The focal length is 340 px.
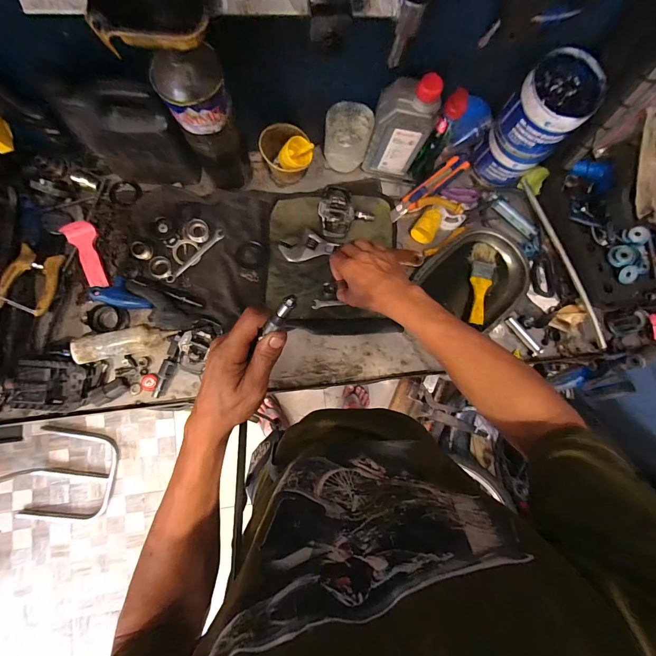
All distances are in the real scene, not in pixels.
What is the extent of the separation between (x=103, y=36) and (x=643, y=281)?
0.764 metres

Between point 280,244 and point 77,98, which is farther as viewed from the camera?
point 280,244

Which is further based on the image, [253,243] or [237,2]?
[253,243]

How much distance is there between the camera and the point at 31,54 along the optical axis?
1.130 feet

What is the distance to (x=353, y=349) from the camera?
1.778ft

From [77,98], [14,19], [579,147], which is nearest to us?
[14,19]

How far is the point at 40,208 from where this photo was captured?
53.5 cm

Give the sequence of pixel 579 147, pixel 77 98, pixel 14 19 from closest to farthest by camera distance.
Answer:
pixel 14 19 < pixel 77 98 < pixel 579 147

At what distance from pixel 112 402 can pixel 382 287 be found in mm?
409

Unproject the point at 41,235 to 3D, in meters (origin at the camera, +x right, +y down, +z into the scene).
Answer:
(-0.462, -0.150, 0.544)

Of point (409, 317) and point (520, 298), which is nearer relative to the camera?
point (409, 317)

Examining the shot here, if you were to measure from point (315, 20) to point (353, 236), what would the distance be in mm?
283

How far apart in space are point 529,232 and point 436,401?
0.361 m

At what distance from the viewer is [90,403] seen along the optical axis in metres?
0.460

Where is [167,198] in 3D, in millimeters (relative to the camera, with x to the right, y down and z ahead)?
(-259, -209, 544)

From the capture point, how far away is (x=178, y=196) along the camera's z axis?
0.520 m

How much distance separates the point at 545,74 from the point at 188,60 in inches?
19.07

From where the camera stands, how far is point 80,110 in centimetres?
39.9

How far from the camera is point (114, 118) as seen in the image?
410mm

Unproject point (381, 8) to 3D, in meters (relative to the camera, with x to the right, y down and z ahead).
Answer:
(0.057, -0.343, 0.362)

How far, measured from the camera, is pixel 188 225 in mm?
542

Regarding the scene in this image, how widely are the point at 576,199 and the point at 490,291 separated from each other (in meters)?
0.216

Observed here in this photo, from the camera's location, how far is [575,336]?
572 mm
